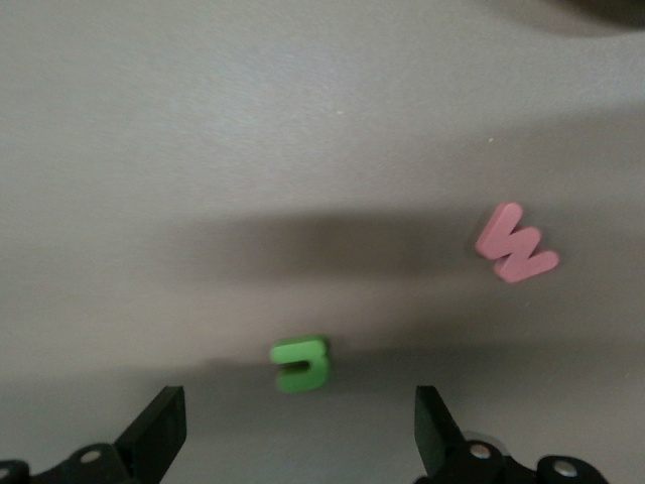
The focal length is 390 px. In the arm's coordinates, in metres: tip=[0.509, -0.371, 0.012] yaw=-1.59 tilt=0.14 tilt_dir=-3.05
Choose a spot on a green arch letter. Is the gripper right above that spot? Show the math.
Green arch letter: at (300, 364)
Spot straight below the gripper: (302, 379)
Error right in the image ≈ -0.001 m
Error up in the image ≈ 0.003 m
Image right, in the arm's axes = (cos(yaw), sin(yaw)) = (cos(-1.59), sin(-1.59)) = (-0.019, -1.000)
Image up, in the arm's axes = (-sin(yaw), cos(yaw)) = (1.000, -0.019)
Move = error right × image right + error up × image up = -0.001 × (-0.019, -1.000) + 0.003 × (1.000, -0.019) = (0.003, 0.001) m
Goal = tip + move = (0.509, -0.371) + (0.003, 0.001) = (0.512, -0.370) m
Distance to move = √(0.003² + 0.001²) = 0.003 m
Lined up (within 0.02 m)? 0.003 < 0.02, so yes
